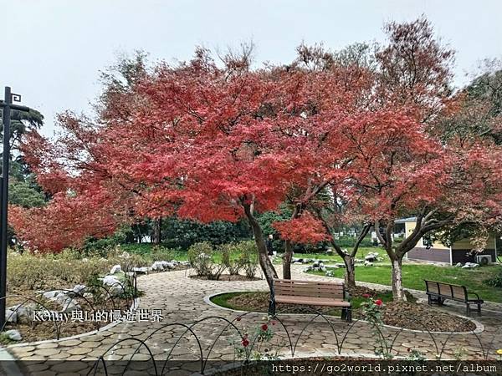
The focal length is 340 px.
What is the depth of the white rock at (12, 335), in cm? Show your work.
Edges: (4, 334), (21, 334)
Real span ≈ 24.8 cm
Apparent span = 21 − 4 = 17 px
Depth = focal length × real span / apparent span = 340 × 24.8 / 17 = 496.0 cm
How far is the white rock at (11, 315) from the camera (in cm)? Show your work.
Edges: (10, 309), (10, 323)
Real span ≈ 23.2 cm
Apparent span = 323 − 309 = 14 px
Depth = focal length × real span / apparent span = 340 × 23.2 / 14 = 563.4 cm
